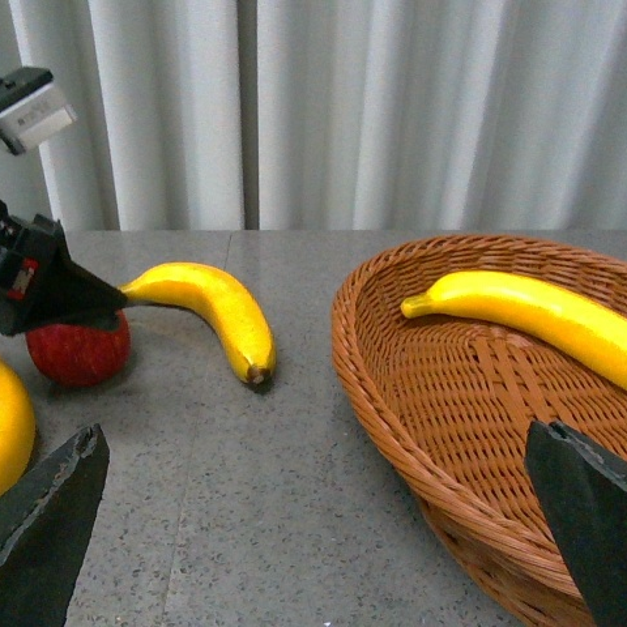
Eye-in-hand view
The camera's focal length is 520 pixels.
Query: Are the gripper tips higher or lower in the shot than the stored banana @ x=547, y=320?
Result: Lower.
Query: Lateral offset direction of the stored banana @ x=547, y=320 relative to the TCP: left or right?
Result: Right.
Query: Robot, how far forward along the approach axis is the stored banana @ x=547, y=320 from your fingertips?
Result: 247 mm.
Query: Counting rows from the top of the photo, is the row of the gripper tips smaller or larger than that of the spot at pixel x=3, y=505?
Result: Smaller.
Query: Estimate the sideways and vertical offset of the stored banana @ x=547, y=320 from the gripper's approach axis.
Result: Right by 199 mm / down by 117 mm.
